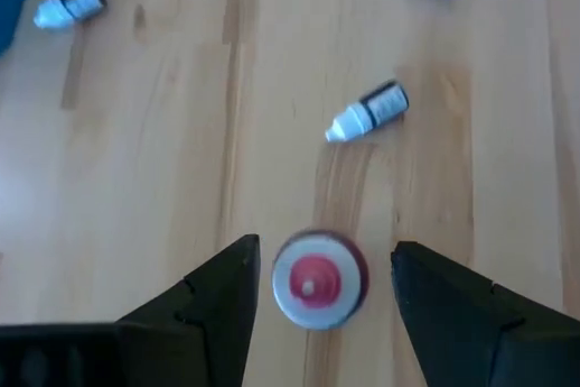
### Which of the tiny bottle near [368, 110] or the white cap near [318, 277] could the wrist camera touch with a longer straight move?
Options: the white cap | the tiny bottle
the tiny bottle

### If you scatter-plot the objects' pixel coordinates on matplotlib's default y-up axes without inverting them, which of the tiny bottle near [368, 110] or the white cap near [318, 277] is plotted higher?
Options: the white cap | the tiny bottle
the white cap

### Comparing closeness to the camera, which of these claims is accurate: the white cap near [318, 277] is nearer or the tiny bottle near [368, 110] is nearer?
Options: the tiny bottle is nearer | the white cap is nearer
the white cap is nearer

